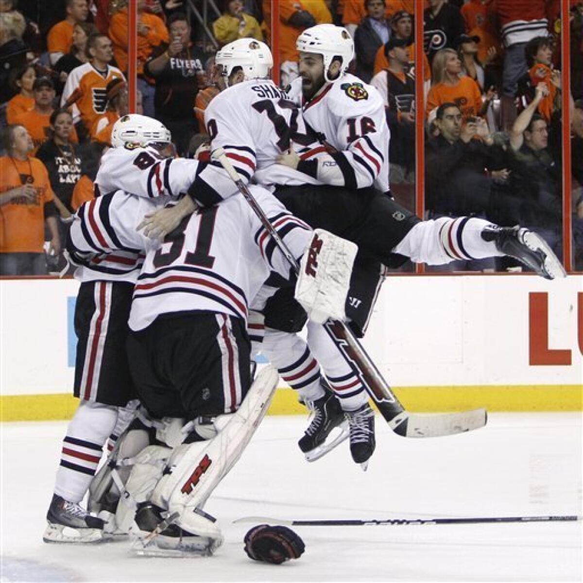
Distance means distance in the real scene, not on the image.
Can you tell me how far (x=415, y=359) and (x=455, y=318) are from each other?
270mm

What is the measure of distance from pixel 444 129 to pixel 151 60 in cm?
151

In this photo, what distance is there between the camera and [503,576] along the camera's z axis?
685 cm

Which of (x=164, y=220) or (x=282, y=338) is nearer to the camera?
(x=164, y=220)

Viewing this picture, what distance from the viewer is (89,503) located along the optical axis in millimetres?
8062

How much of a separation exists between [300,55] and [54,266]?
4736 millimetres

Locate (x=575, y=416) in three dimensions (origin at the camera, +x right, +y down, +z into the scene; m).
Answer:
(1.26, 0.56, 13.45)

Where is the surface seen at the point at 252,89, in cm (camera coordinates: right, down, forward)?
(-10, -52, 783)

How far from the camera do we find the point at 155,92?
14000 millimetres

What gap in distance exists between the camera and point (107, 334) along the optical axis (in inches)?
307

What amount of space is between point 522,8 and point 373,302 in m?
6.13

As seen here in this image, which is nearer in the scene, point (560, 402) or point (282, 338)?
point (282, 338)

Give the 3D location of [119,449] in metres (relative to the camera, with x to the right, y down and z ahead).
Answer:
(-0.45, 0.41, 7.89)

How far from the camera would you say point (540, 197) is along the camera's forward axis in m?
14.6

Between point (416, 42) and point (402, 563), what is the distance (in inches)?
299

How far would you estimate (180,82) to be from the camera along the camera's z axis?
14.0m

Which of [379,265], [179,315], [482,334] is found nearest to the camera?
[179,315]

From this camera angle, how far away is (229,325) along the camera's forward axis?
7.27 m

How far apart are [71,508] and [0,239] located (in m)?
5.88

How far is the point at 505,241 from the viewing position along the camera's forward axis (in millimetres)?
7887

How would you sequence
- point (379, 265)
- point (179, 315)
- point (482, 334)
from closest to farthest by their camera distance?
point (179, 315), point (379, 265), point (482, 334)

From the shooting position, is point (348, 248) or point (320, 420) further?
point (320, 420)

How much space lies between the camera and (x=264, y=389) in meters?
7.20
